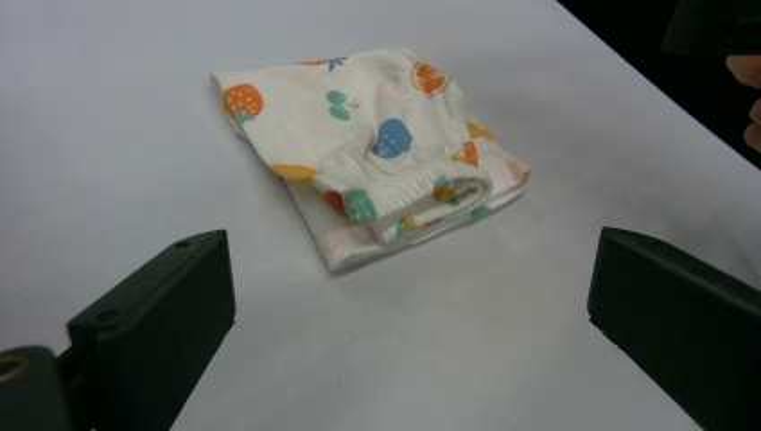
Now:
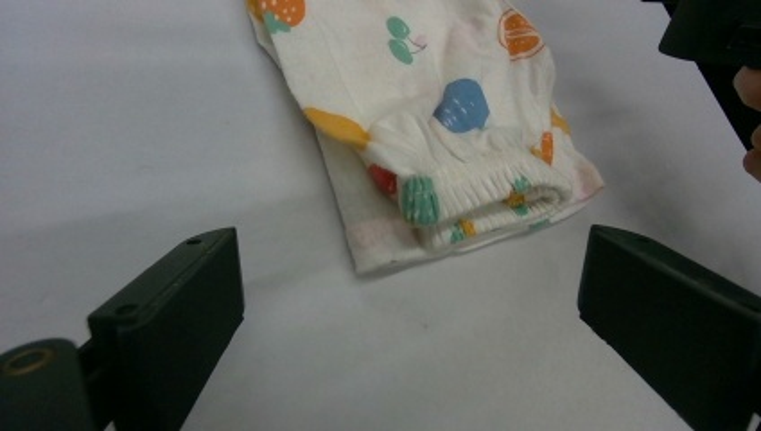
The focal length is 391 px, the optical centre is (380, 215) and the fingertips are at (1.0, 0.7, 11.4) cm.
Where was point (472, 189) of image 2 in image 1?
[402, 192]
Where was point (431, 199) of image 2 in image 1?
[367, 204]
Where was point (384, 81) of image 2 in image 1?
[329, 135]
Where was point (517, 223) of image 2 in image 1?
[454, 213]
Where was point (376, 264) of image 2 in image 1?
[341, 260]
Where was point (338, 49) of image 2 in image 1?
[291, 122]
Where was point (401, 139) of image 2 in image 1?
[340, 169]
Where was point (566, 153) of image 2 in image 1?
[494, 155]
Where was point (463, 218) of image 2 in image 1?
[405, 216]
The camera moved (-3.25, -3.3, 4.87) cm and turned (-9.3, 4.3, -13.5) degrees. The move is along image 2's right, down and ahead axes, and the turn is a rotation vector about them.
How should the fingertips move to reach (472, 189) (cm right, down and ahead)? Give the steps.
Match in image 1: (402, 192)
Lens distortion: small
Corrected for the turn = (402, 192) rotated by (9.3, -4.3, 13.5) degrees = (385, 130)
Disparity in x = 385 − 472 = -87 px
Pixels from centre = 385 − 380 = 5 px
Depth = (focal length × move right − pixels from centre × move ahead) ÷ disparity = (391 × (-3.25) − 5 × 4.87) ÷ (-87) = (-1270.75 − 24.35) ÷ (-87) = -1295.1 ÷ (-87) = 14.9 cm
Right of the camera = (x − centre x) × depth ÷ focal length = (472 − 380) × 14.9 ÷ 391 = 3.5 cm
Down from the camera = (y − centre y) × depth ÷ focal length = (189 − 215) × 14.9 ÷ 391 = -1.0 cm
Offset = (right, down, depth) − fingertips = (3.5, -1.0, 14.9) − (1.0, 0.7, 11.4) = (2.5, -1.7, 3.5) cm
Between the fingers? no
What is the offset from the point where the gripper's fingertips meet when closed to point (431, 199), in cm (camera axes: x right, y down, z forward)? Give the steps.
Match in image 1: (367, 204)
Lens distortion: small
Corrected for the turn = (367, 204) rotated by (9.3, -4.3, 13.5) degrees = (348, 134)
Disparity in x = 348 − 431 = -83 px
Pixels from centre = 348 − 380 = -32 px
Depth = (focal length × move right − pixels from centre × move ahead) ÷ disparity = (391 × (-3.25) − (-32) × 4.87) ÷ (-83) = (-1270.75 − (-155.84)) ÷ (-83) = -1114.91 ÷ (-83) = 13.4 cm
Right of the camera = (x − centre x) × depth ÷ focal length = (431 − 380) × 13.4 ÷ 391 = 1.7 cm
Down from the camera = (y − centre y) × depth ÷ focal length = (199 − 215) × 13.4 ÷ 391 = -0.5 cm
Offset = (right, down, depth) − fingertips = (1.7, -0.5, 13.4) − (1.0, 0.7, 11.4) = (0.7, -1.2, 2.0) cm
Between the fingers? no
